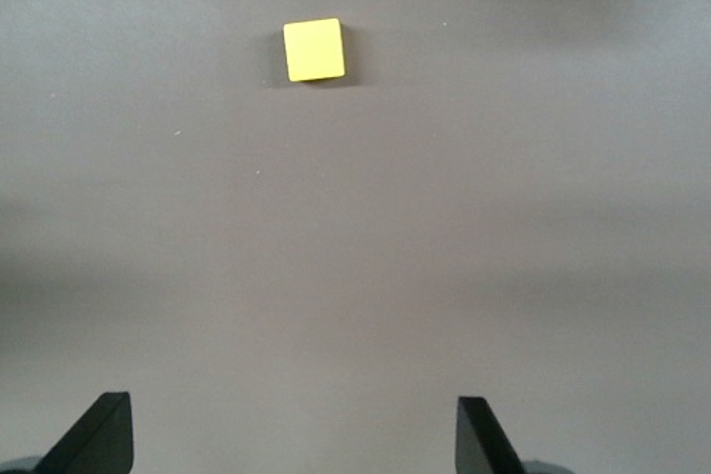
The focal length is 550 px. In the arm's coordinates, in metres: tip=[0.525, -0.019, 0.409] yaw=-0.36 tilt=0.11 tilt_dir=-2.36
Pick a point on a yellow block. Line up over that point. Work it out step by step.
Yellow block: at (314, 56)
Spot straight below the gripper: (340, 180)
Gap right in the picture ≈ -0.020 m
Gap up in the picture ≈ 0.121 m
Picture right, in the arm's axes = (cos(yaw), sin(yaw)) = (cos(-0.36), sin(-0.36)) = (0.936, -0.352)
Picture up, in the arm's axes = (-sin(yaw), cos(yaw)) = (0.352, 0.936)
Move = gap right × picture right + gap up × picture up = -0.020 × (0.936, -0.352) + 0.121 × (0.352, 0.936) = (0.024, 0.120) m
Goal = tip + move = (0.525, -0.019) + (0.024, 0.120) = (0.549, 0.101) m
Length of the move = √(0.024² + 0.120²) = 0.122 m
Lined up already (within 0.02 m)? 0.122 ≥ 0.02, so no
